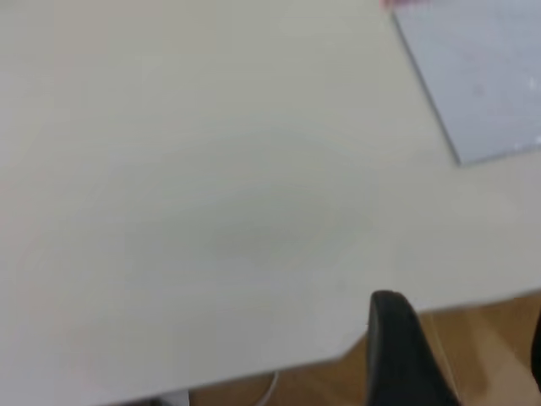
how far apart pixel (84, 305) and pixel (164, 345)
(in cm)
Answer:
It's about 7.9 cm.
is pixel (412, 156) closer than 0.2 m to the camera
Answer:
No.
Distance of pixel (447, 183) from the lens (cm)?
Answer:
The camera is 49.0 cm from pixel (447, 183).
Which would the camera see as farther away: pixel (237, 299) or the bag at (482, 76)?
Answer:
The bag at (482, 76), it's more distant.
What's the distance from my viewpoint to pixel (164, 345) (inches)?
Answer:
The camera is 16.9 in from pixel (164, 345).
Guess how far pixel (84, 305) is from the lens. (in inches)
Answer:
Around 17.5 in.
